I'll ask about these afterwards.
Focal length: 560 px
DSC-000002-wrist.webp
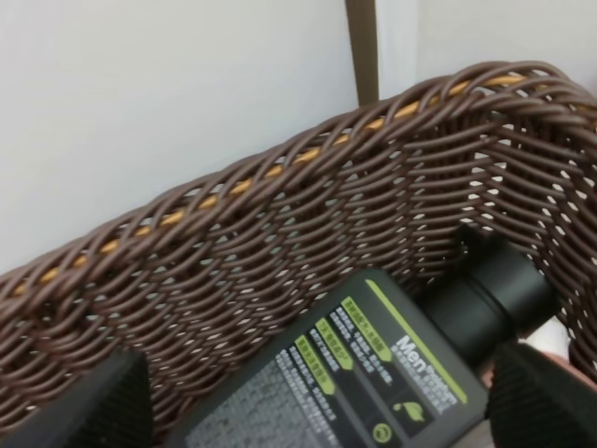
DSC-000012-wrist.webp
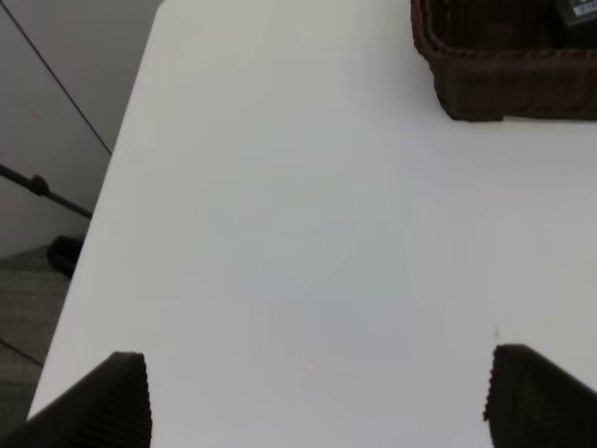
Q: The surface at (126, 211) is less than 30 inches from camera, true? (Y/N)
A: Y.
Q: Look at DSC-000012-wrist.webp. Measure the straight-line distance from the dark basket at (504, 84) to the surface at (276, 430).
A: 12.6 inches.
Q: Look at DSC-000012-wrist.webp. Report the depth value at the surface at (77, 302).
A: 18.8 inches.
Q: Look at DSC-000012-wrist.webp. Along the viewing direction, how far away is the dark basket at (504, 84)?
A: 17.9 inches.
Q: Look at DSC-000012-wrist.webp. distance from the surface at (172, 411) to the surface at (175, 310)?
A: 3.2 inches.
